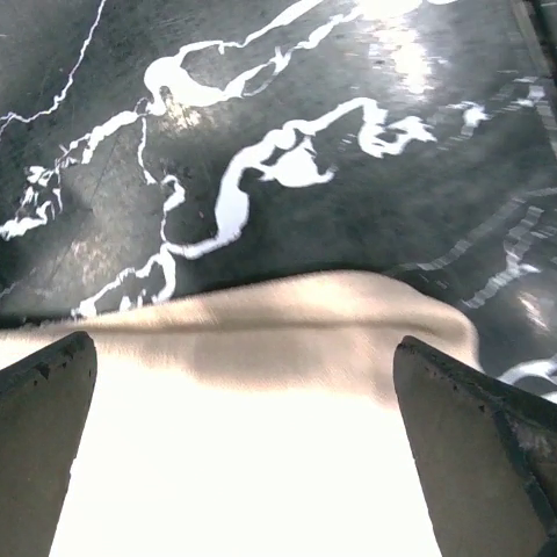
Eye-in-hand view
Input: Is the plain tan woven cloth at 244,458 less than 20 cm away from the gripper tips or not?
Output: yes
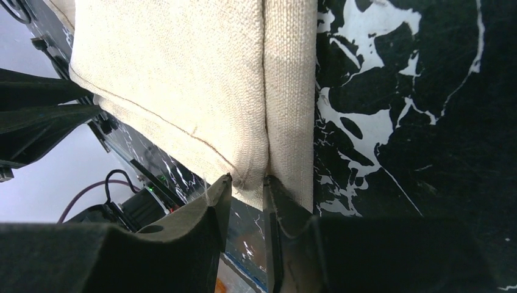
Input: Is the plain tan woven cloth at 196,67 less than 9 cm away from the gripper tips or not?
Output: yes
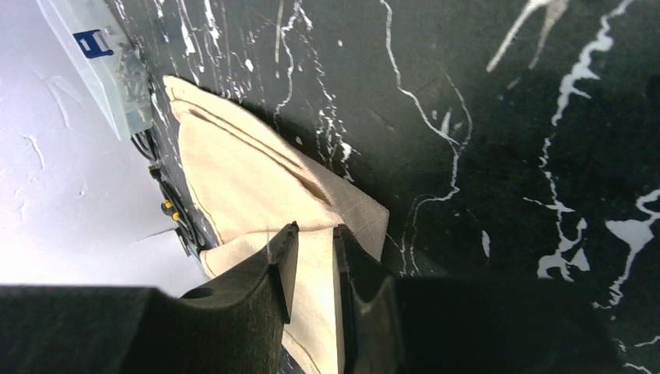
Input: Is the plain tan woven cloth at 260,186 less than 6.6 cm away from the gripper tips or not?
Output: no
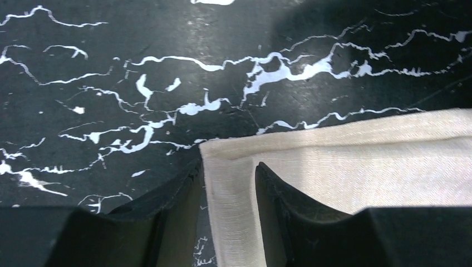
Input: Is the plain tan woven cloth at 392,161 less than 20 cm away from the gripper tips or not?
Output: yes
